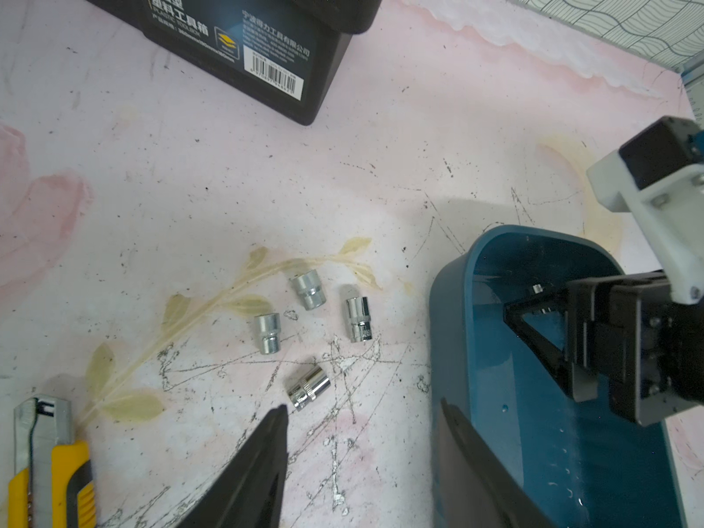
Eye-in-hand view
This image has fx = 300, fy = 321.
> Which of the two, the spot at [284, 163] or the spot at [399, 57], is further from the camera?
spot at [399, 57]
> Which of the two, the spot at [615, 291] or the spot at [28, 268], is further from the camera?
spot at [28, 268]
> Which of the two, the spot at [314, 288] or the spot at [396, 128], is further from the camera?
spot at [396, 128]
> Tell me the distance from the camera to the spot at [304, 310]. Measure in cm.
21.5
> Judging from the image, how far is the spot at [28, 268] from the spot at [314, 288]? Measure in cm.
16.0
